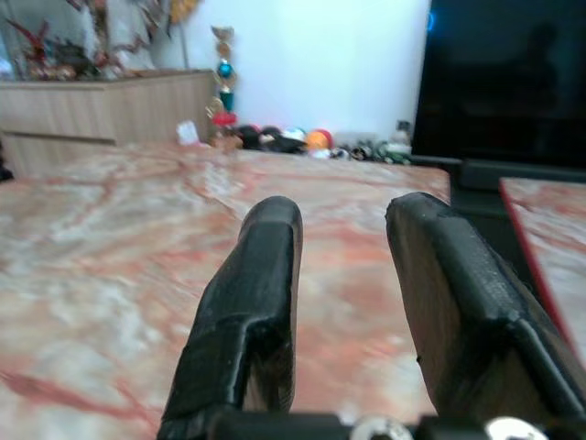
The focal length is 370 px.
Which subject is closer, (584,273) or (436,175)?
(584,273)

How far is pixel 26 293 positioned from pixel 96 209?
9.59 inches

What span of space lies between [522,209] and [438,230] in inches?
25.97

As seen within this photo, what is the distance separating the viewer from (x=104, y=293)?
1.359 feet

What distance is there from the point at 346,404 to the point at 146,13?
1.548 m

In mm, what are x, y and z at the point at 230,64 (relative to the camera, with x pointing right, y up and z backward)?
(-261, 611, -1481)

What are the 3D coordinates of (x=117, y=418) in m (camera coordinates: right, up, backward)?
(-0.134, -0.153, -0.275)

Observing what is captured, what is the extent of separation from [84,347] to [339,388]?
0.776 feet

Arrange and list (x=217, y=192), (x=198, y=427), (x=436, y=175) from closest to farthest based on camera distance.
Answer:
(x=198, y=427), (x=217, y=192), (x=436, y=175)

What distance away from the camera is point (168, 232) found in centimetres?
55.3

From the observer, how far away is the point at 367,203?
0.654 metres

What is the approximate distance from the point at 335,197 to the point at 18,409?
20.66 inches

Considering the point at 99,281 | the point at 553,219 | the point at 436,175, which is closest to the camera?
the point at 99,281

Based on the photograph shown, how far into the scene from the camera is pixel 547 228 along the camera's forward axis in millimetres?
554

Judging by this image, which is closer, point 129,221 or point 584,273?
point 584,273

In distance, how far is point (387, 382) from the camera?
0.304 meters

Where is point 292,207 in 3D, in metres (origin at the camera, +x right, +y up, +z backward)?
(-0.001, 0.002, -0.088)

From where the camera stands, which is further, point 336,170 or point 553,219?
point 336,170

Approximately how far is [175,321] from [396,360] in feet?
0.717

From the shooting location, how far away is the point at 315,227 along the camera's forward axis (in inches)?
22.22

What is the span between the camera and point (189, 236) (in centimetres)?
54.1

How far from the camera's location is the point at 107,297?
40.9cm

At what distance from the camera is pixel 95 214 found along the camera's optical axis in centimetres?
61.4
